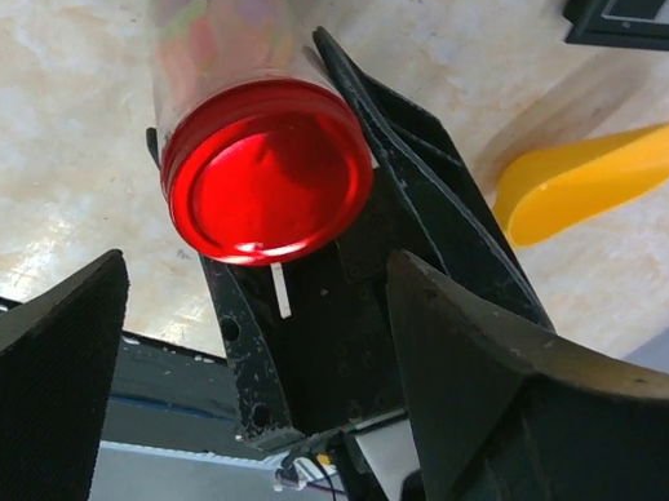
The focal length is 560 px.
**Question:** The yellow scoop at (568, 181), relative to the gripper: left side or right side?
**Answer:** Right.

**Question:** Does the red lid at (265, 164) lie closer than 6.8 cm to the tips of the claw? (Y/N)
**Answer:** Y.

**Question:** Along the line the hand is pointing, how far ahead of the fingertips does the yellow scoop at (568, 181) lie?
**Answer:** 14.5 cm.

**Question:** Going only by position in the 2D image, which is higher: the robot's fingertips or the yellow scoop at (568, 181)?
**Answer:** The yellow scoop at (568, 181).

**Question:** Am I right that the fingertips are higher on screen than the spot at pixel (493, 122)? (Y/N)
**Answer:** N.

